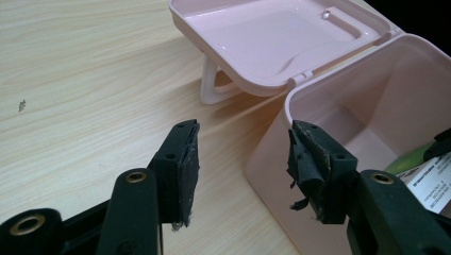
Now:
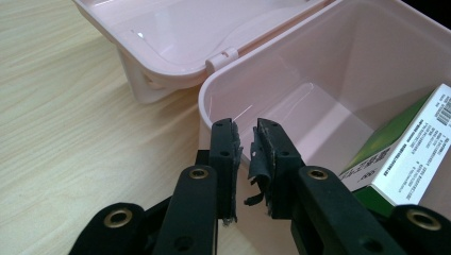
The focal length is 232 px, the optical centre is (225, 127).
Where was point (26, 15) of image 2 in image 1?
[108, 16]
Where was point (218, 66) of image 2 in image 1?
[299, 83]
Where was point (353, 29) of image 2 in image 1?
[391, 66]
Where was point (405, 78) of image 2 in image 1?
[433, 113]
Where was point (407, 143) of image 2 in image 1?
[435, 165]
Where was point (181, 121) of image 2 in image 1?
[231, 123]
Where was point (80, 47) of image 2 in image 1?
[150, 48]
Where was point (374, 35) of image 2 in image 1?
[410, 74]
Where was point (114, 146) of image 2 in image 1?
hidden
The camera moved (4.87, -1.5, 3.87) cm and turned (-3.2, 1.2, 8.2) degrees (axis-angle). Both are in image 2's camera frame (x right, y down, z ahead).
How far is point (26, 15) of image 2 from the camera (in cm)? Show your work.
In image 1: (108, 16)
Lens distortion: small
Corrected for the turn = (108, 16) rotated by (3.2, -1.2, -8.2) degrees = (82, 17)
Disparity in x = 82 - 26 = 56 px
Pixels from centre = 82 - 225 = -143 px
Depth = (focal length * move right - pixels from centre * move ahead) / disparity = (232 * 4.87 - (-143) * 3.87) / 56 = (1129.84 - (-553.41)) / 56 = 1683.25 / 56 = 30.1 cm
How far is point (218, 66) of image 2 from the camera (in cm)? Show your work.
In image 1: (299, 83)
Lens distortion: small
Corrected for the turn = (299, 83) rotated by (3.2, -1.2, -8.2) degrees = (287, 60)
Disparity in x = 287 - 218 = 69 px
Pixels from centre = 287 - 225 = 62 px
Depth = (focal length * move right - pixels from centre * move ahead) / disparity = (232 * 4.87 - 62 * 3.87) / 69 = (1129.84 - 239.94) / 69 = 889.9 / 69 = 12.9 cm
